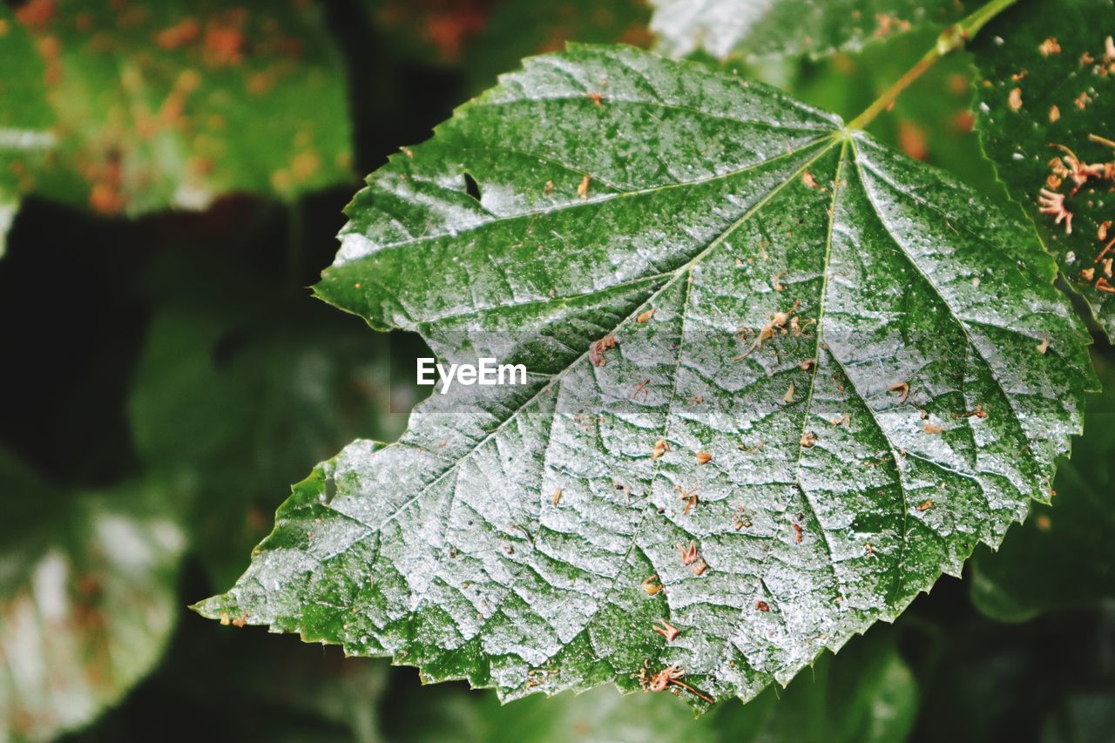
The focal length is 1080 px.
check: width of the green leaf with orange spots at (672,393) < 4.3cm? no
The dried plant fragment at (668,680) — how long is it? 1.1cm
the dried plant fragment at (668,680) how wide 0.3cm
